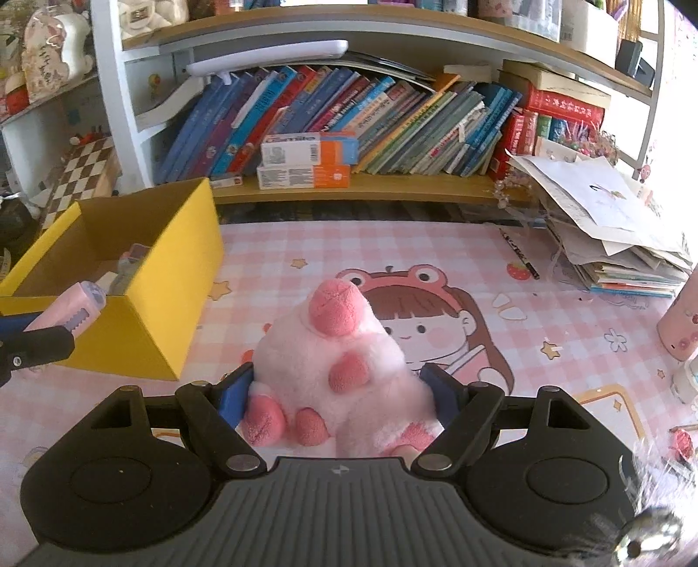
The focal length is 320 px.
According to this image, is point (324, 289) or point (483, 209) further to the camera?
point (483, 209)

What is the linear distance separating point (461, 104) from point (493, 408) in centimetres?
52.9

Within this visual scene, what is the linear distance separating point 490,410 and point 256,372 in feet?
0.282

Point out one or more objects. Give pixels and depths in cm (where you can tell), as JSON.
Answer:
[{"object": "box", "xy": [165, 278], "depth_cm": 27.0}, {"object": "pink plush toy", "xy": [335, 361], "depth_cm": 11.4}, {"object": "pen", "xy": [519, 255], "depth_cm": 43.1}, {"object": "bookshelf", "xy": [371, 192], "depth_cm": 49.1}, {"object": "pink checked mat", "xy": [436, 244], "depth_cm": 45.0}, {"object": "pink cup", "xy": [679, 327]}]

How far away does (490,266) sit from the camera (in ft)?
1.364

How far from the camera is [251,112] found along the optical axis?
45.8cm

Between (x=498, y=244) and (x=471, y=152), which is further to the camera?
(x=471, y=152)

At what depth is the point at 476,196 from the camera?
0.489m

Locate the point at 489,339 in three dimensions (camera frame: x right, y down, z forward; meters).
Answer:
(0.165, 0.053, 0.325)

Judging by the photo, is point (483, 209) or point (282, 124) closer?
point (282, 124)

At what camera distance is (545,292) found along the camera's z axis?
14.83 inches

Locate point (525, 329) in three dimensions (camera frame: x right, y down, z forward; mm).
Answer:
(217, 46, 332)

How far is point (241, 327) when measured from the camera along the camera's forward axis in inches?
13.39

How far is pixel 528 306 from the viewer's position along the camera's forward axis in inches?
14.10

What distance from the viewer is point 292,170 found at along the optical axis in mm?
475

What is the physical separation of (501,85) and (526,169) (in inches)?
9.15

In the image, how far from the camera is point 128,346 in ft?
0.819

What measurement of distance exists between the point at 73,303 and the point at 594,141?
779 millimetres
